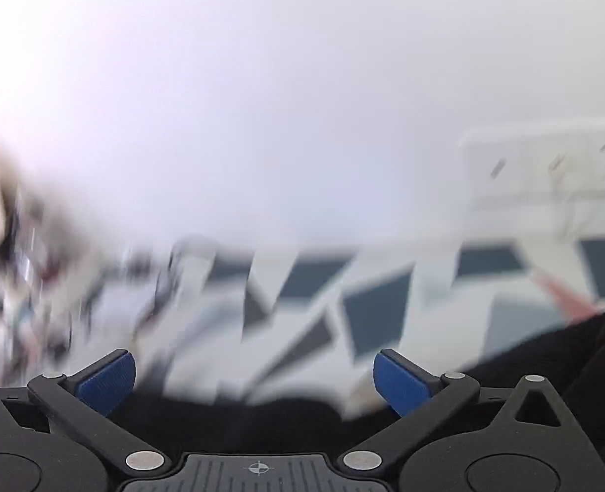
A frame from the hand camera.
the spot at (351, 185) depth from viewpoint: 0.532 meters
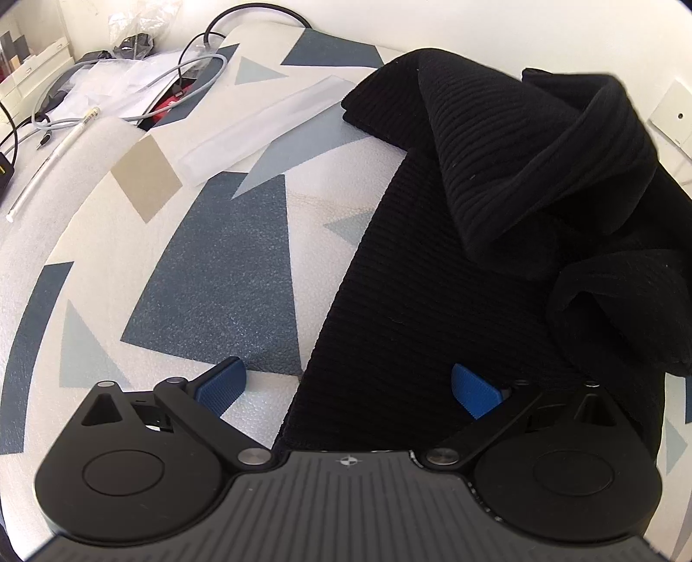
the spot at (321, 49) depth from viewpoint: 0.287 meters
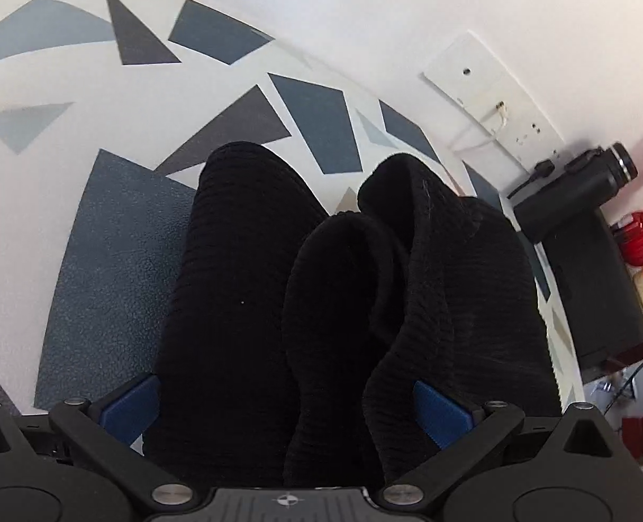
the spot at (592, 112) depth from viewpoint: 0.508 meters
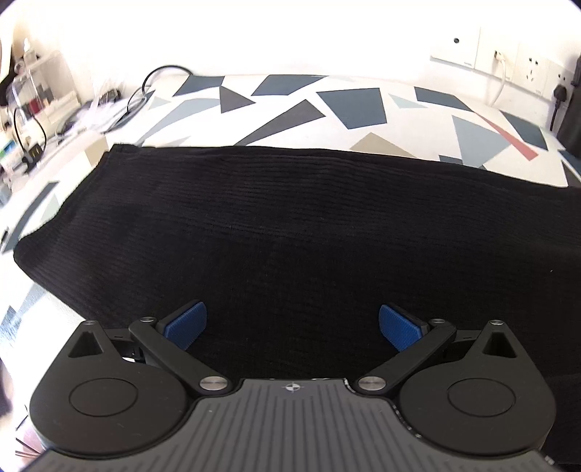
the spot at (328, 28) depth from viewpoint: 0.366 meters
